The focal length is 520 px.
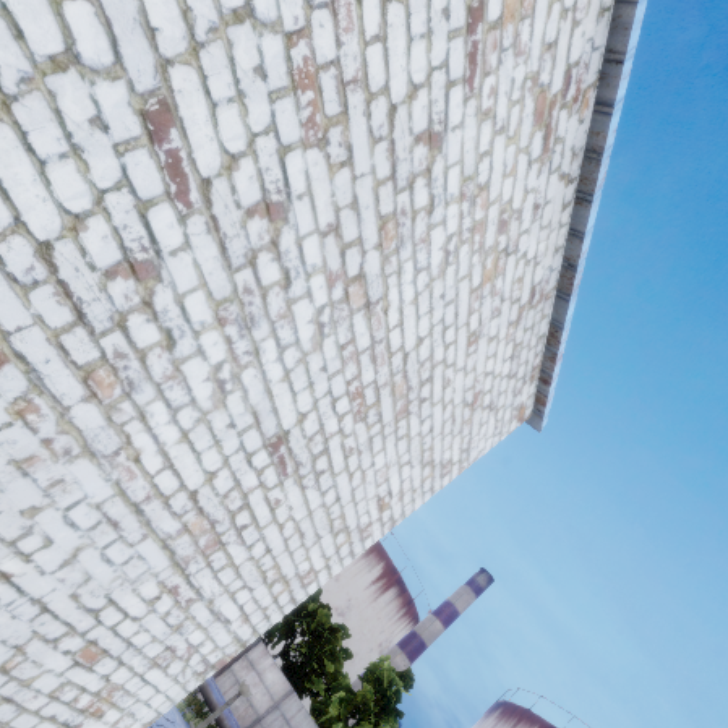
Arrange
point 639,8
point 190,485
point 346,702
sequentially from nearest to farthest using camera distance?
point 190,485 < point 639,8 < point 346,702

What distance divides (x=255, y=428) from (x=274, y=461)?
0.71 m

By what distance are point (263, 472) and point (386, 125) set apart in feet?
13.7

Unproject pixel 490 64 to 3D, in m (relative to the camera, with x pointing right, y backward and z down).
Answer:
(1.32, -5.60, -3.11)

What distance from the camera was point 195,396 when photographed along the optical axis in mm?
5212

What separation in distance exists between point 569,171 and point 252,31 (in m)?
5.21

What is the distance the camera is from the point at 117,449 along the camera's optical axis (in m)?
4.93

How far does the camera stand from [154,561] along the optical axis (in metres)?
6.00

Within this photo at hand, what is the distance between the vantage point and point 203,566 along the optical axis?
6.62m

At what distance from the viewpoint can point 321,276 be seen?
5.52 m

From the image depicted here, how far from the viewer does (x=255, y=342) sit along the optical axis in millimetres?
5379

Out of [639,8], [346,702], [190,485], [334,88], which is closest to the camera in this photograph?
[334,88]

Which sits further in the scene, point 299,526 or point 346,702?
point 346,702

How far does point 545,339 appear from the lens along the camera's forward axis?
9.88 metres

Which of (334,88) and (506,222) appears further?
(506,222)

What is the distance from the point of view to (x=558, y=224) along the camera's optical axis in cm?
809

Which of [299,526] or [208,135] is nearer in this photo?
[208,135]

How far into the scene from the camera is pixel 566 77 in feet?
21.3

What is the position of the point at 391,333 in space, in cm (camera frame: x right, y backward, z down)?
(36, -675, -38)

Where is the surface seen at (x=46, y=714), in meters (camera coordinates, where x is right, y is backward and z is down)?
(-3.86, -6.07, 4.26)

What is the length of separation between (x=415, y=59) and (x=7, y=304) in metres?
4.05

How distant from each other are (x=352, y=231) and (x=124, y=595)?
194 inches

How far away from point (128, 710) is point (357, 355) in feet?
19.8
